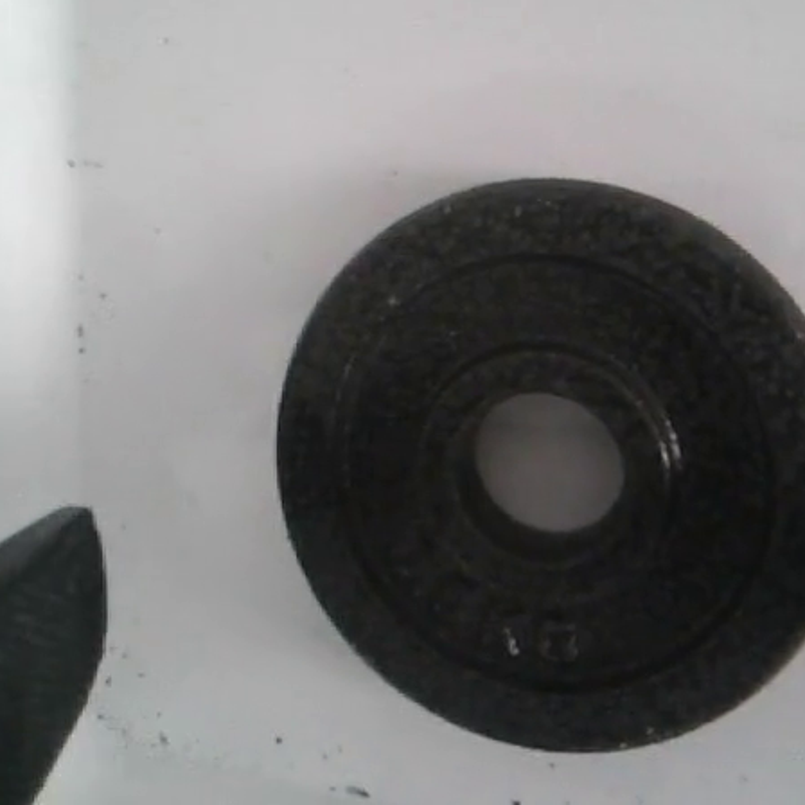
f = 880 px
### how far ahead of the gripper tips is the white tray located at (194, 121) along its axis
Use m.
Something like 0.06 meters.

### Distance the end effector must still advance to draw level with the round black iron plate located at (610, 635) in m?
That'd be 0.01 meters.

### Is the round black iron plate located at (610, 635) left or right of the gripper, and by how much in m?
Just about 0.02 meters right.

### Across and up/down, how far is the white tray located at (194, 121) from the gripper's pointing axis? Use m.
Go 0.05 meters left and 0.05 meters up.

